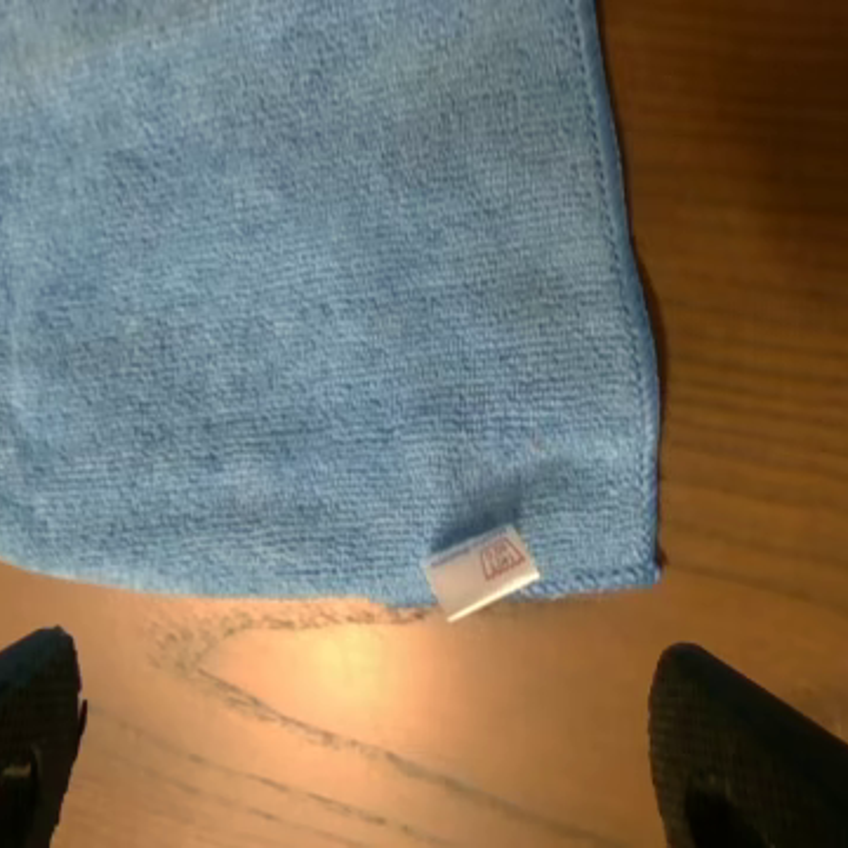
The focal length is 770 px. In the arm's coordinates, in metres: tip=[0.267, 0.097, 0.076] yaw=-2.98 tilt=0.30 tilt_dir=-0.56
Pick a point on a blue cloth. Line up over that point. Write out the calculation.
Blue cloth: pixel (137, 283)
Spot straight below the gripper: (449, 485)
Offset right in the picture ~ -0.077 m
Offset up in the picture ~ 0.045 m
Picture right, in the arm's axes = (cos(yaw), sin(yaw)) = (cos(-2.98), sin(-2.98)) = (-0.987, -0.161)
Picture up, in the arm's axes = (-sin(yaw), cos(yaw)) = (0.161, -0.987)
Move = offset right * picture right + offset up * picture up = -0.077 * (-0.987, -0.161) + 0.045 * (0.161, -0.987) = (0.083, -0.032) m
Goal = tip + move = (0.267, 0.097) + (0.083, -0.032) = (0.350, 0.065) m
Distance to move = sqrt(0.083**2 + (-0.032)**2) = 0.089 m
Lined up to begin with (within 0.02 m)? 0.089 >= 0.02, so no
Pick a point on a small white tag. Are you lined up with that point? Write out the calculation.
Small white tag: pixel (481, 568)
Spot straight below the gripper: (449, 485)
Offset right in the picture ~ 0.009 m
Offset up in the picture ~ -0.018 m
Picture right, in the arm's axes = (cos(yaw), sin(yaw)) = (cos(-2.98), sin(-2.98)) = (-0.987, -0.161)
Picture up, in the arm's axes = (-sin(yaw), cos(yaw)) = (0.161, -0.987)
Move = offset right * picture right + offset up * picture up = 0.009 * (-0.987, -0.161) + (-0.018) * (0.161, -0.987) = (-0.012, 0.016) m
Goal = tip + move = (0.267, 0.097) + (-0.012, 0.016) = (0.255, 0.113) m
Distance to move = sqrt((-0.012)**2 + 0.016**2) = 0.02000 m
Lined up (within 0.02 m)? 0.02000 >= 0.02, so no
